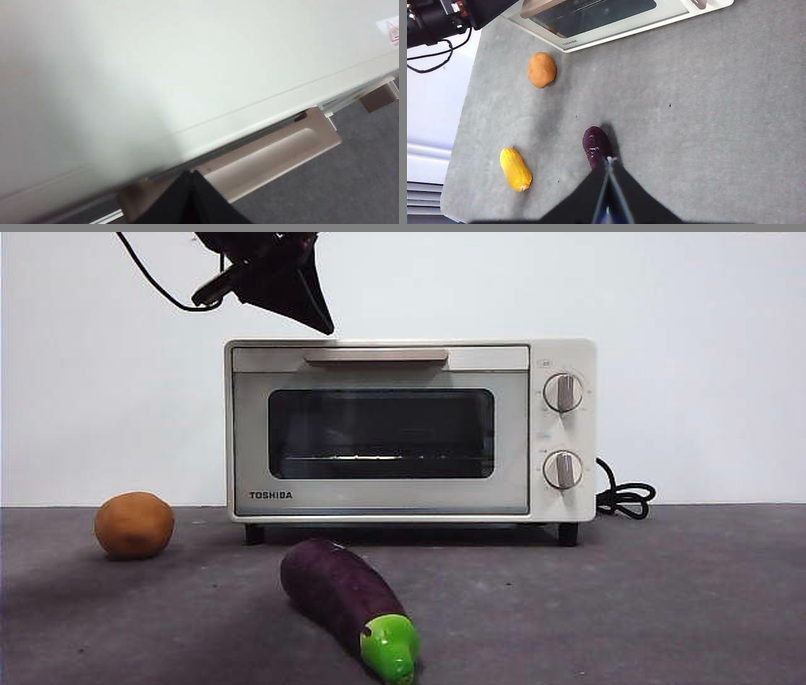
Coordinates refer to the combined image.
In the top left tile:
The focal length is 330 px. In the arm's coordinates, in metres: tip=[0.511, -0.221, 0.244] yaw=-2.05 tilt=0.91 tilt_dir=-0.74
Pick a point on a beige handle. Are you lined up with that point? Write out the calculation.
Beige handle: at (272, 158)
Where the gripper would land, going straight down: (178, 206)
Gap right in the picture ~ 0.053 m
Gap up in the picture ~ 0.031 m
Picture right, in the arm's axes = (cos(yaw), sin(yaw)) = (cos(-2.05), sin(-2.05)) = (-0.461, -0.887)
Picture up, in the arm's axes = (-sin(yaw), cos(yaw)) = (0.887, -0.461)
Move = gap right * picture right + gap up * picture up = 0.053 * (-0.461, -0.887) + 0.031 * (0.887, -0.461) = (0.003, -0.061) m
Goal = tip + move = (0.511, -0.221) + (0.003, -0.061) = (0.514, -0.282) m
Length of the move = sqrt(0.003**2 + (-0.061)**2) = 0.061 m
Lined up (within 0.02 m)? 0.061 >= 0.02, so no
